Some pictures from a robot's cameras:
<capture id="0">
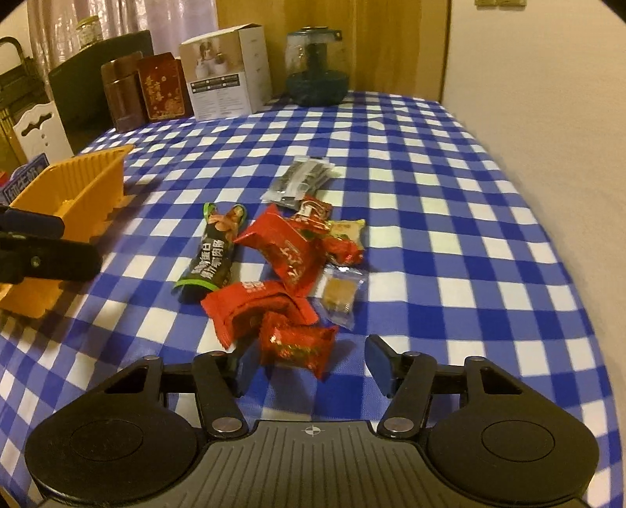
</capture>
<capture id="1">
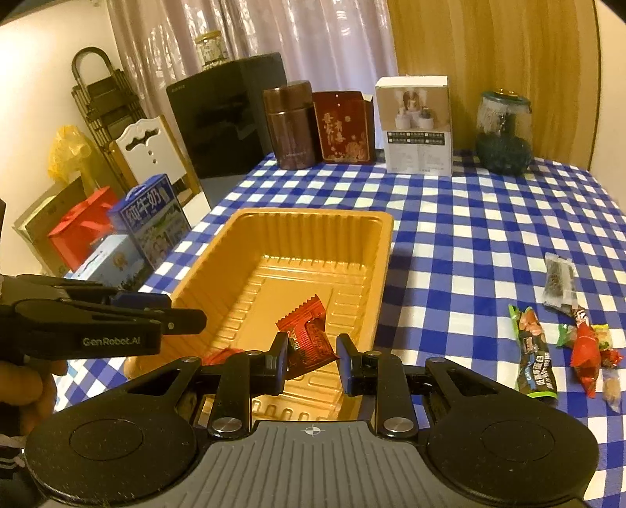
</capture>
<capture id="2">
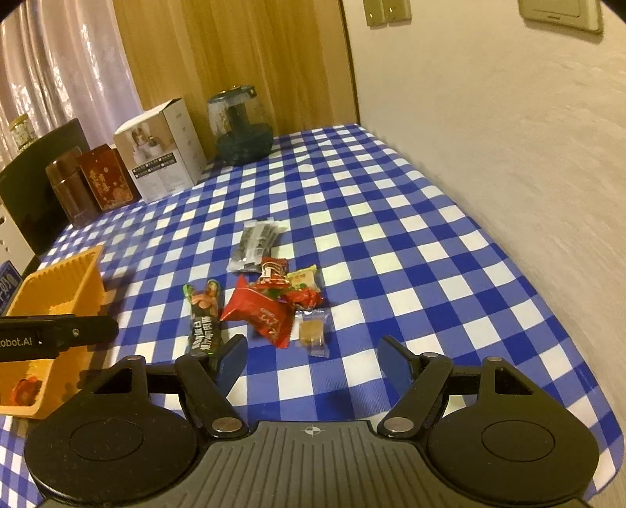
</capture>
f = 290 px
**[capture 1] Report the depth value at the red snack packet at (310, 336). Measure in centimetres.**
About 13.9 centimeters.

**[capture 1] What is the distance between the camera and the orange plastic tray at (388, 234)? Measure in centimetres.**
It's about 31.0 centimeters away.

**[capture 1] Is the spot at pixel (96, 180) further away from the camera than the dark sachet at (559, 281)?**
Yes.

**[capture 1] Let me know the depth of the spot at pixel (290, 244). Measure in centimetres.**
39.6 centimeters from the camera.

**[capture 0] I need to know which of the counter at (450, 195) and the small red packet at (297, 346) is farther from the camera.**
The counter lies farther out.

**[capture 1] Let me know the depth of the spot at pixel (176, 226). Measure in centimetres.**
93.4 centimeters.

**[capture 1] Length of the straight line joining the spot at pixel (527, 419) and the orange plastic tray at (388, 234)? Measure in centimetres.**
About 27.4 centimeters, straight-line.

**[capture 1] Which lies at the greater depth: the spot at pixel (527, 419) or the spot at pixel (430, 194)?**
The spot at pixel (430, 194) sits farther back.

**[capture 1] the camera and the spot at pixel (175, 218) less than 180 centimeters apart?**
Yes.

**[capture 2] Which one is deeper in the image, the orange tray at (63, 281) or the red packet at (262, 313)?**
the orange tray

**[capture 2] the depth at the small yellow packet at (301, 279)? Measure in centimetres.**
I'd say 29.3 centimeters.

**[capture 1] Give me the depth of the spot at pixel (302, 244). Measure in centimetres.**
It's 38.9 centimeters away.

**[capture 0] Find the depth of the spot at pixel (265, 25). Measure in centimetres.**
Depth: 46.2 centimeters.

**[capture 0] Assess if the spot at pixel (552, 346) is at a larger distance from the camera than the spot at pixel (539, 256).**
No.

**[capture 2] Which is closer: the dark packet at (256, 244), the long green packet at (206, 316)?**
The long green packet is closer.

